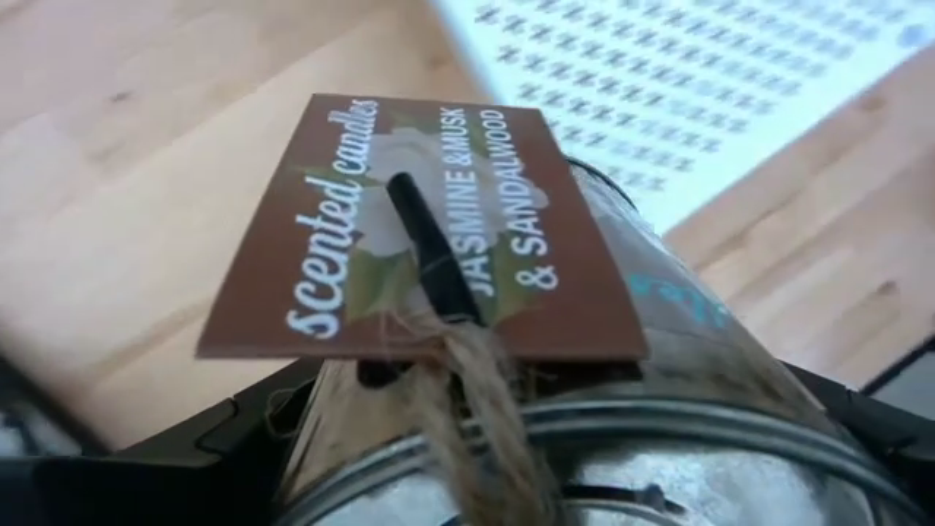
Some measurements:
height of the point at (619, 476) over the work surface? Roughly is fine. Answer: about 11 inches
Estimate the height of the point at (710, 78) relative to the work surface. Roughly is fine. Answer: about 5 inches
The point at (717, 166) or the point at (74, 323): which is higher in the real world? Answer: the point at (717, 166)
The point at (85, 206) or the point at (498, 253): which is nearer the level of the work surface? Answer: the point at (85, 206)
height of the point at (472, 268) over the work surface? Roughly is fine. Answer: about 10 inches
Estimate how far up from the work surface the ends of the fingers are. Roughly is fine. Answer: about 9 inches
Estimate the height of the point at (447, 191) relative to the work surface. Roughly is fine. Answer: about 10 inches
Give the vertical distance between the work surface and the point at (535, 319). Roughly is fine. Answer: about 11 inches
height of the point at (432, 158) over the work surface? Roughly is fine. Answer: about 9 inches
